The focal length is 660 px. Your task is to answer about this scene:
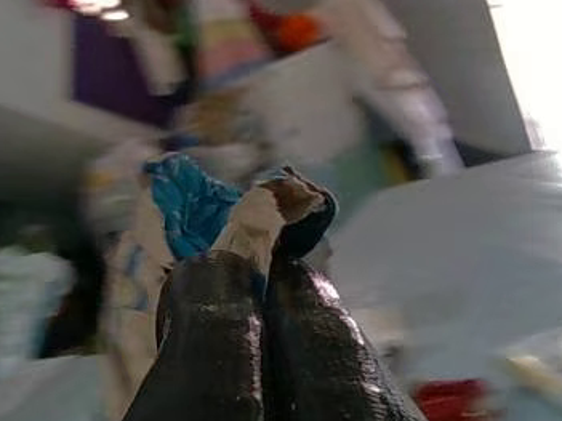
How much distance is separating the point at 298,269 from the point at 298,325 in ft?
0.05

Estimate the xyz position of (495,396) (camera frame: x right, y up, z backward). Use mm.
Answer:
(113, -99, -358)

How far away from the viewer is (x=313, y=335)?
0.236ft

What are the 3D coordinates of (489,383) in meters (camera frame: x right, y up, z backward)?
(0.114, -0.096, -0.373)

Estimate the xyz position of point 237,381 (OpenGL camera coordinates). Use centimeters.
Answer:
(-0.4, -1.7, -6.4)

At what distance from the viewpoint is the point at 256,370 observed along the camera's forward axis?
0.07 m

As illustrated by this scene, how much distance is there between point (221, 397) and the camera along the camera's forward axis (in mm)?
62

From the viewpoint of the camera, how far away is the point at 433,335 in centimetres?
45.6

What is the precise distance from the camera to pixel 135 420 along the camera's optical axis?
6.3cm

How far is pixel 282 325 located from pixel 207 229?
2.20 inches

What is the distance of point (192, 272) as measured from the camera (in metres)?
0.08

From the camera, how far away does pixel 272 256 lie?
0.09 m

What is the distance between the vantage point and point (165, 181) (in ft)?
0.44

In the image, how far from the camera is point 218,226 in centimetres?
12.8
